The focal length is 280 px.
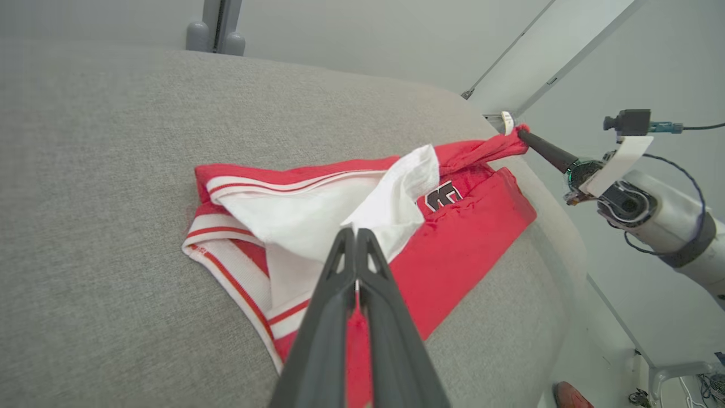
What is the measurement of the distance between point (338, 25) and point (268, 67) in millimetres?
414

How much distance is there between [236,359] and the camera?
14.7 cm

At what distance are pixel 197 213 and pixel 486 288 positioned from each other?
0.285 meters

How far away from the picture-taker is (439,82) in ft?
3.366

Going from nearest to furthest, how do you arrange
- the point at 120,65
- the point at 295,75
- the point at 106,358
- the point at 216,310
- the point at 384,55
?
the point at 106,358
the point at 216,310
the point at 120,65
the point at 295,75
the point at 384,55

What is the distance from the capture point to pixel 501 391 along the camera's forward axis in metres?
0.240

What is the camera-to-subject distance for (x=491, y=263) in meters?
0.316

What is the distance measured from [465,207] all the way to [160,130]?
0.306 meters

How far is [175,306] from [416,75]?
0.988 meters

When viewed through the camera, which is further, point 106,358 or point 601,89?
point 601,89

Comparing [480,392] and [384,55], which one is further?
[384,55]

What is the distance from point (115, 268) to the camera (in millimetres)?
139

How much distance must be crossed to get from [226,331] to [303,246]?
0.065m

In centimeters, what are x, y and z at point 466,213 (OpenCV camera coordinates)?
(12.3, -0.4, 32.5)

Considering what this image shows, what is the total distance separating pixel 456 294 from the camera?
0.837 ft

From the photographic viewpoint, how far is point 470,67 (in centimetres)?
102.7

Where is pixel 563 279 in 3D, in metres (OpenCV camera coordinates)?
(0.318, 0.099, 0.426)

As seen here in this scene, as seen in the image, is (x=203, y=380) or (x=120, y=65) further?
(x=120, y=65)

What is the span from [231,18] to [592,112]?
3.881 feet

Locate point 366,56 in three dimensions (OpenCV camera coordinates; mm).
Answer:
(10, -446, 755)

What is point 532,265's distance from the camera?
0.391 m

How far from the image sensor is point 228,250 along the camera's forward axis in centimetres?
17.2

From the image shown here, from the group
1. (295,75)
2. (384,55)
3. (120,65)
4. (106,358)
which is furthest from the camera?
(384,55)
